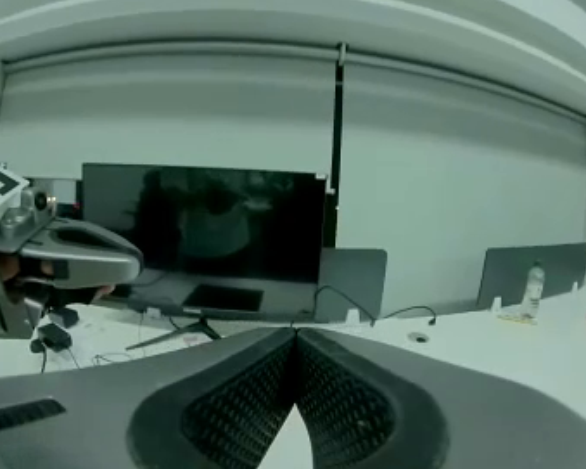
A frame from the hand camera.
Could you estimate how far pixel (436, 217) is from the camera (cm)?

Roughly 106.1 cm.

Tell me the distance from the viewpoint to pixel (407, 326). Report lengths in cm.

Roughly 80.7 cm.

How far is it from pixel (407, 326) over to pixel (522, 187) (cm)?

Roughly 99.6 cm.

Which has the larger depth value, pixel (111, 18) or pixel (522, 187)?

Pixel (522, 187).

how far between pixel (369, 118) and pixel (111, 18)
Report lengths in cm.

Roughly 112.1 cm.

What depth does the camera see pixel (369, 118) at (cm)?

Roughly 99.5 cm.

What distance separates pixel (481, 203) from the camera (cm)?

Roughly 106.6 cm.

